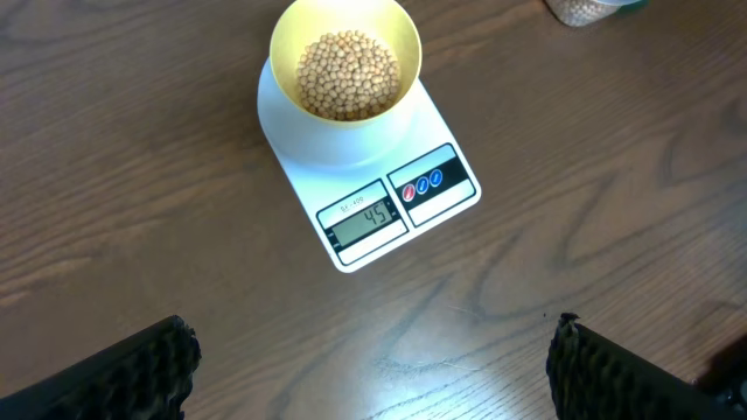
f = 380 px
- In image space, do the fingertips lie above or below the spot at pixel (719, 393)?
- Above.
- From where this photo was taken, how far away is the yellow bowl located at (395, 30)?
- About 32.2 cm.
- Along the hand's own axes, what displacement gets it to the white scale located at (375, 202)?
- Left: 0.1 cm; down: 7.2 cm; forward: 24.0 cm.
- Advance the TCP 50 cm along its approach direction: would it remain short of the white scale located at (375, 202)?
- No.
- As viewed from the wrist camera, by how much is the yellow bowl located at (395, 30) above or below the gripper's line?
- Up: 6.8 cm.
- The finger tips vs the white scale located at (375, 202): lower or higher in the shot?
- Lower.
